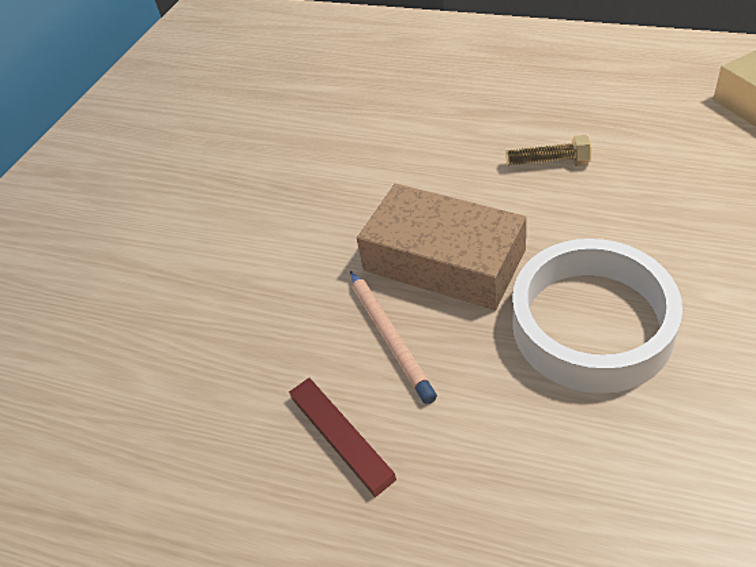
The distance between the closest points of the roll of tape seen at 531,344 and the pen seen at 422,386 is 5.5 cm.
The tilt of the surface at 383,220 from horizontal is 0°.
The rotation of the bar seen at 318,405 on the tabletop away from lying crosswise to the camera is 52°.
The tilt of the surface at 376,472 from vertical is 90°.
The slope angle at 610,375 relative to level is 90°.
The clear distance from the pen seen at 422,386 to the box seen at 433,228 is 0.7 cm.
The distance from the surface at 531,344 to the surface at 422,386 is 6.3 cm.
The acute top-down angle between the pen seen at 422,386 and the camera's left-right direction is 65°.
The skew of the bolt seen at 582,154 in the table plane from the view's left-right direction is 1°.
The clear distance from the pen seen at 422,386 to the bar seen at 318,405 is 3.7 cm.
